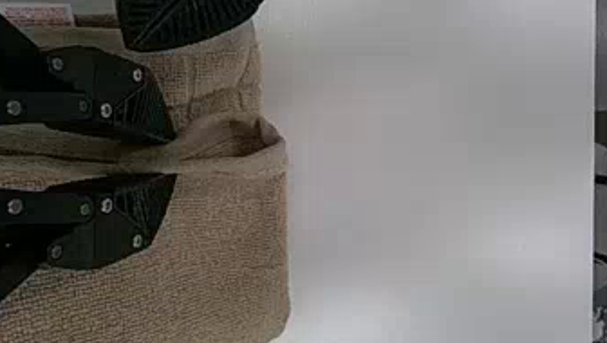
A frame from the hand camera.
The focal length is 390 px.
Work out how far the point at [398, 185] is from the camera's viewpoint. 33.6 cm
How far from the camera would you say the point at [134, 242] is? 15.9 cm
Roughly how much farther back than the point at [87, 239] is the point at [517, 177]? 29.2 cm
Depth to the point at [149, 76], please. 16.4 cm
